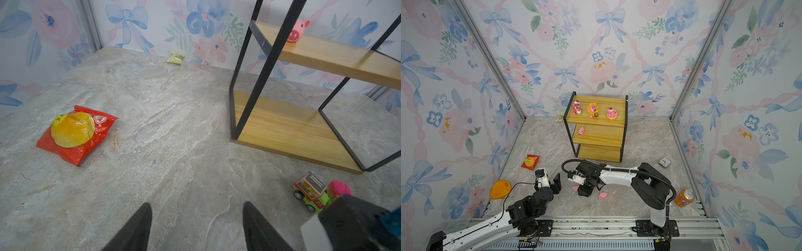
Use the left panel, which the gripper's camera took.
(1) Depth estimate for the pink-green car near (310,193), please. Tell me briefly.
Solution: The camera is 8.7 in from the pink-green car near (310,193).
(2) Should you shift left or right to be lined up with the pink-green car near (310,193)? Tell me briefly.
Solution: Right, as far as I can tell.
